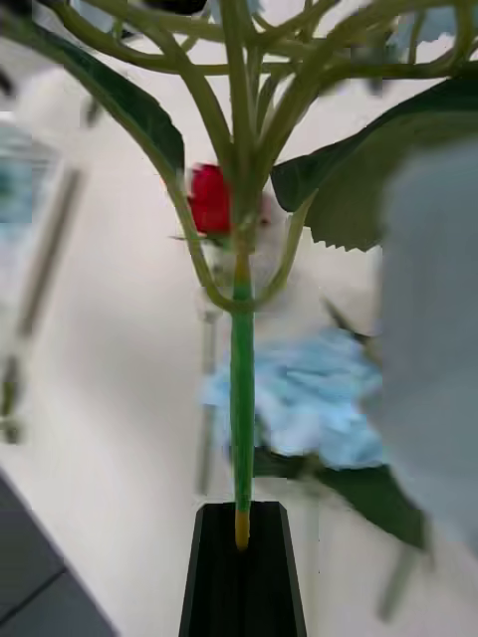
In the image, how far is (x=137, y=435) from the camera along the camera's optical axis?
0.447m

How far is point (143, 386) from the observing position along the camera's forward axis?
45.4 centimetres

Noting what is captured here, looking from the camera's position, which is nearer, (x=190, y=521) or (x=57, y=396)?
(x=190, y=521)

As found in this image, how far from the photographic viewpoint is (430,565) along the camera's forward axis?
25.1cm

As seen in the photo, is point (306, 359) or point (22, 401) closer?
point (306, 359)

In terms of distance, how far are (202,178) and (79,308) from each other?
1.045ft

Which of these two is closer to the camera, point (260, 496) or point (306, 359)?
point (306, 359)

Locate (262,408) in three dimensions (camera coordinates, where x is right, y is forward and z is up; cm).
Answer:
(1.7, 23.6, -5.3)

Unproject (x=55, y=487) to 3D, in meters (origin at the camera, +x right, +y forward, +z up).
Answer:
(-0.245, 0.531, -0.229)

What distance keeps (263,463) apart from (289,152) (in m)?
0.288

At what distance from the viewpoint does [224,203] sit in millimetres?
344

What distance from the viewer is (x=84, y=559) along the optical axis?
0.469 m

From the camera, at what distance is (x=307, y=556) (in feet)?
0.992

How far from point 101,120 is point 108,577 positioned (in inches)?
25.64

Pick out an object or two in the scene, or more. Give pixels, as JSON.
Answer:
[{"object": "stem", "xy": [241, 397]}]

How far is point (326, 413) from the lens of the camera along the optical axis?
0.226 m

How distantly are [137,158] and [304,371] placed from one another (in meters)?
0.436

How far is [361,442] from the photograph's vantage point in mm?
222
